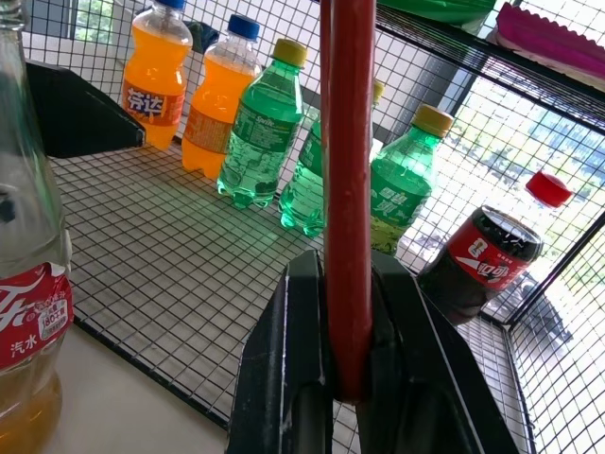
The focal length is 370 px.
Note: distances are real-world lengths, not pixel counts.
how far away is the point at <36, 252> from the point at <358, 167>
9.8 centimetres
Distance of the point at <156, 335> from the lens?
22.1 centimetres
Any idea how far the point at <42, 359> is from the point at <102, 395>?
7.4 centimetres
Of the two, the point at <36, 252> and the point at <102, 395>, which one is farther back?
the point at <102, 395>
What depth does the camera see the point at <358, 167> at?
6.3 centimetres
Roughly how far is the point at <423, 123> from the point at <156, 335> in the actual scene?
25.7 centimetres
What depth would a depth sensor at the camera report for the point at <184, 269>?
27.5 centimetres
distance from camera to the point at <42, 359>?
12.2 centimetres
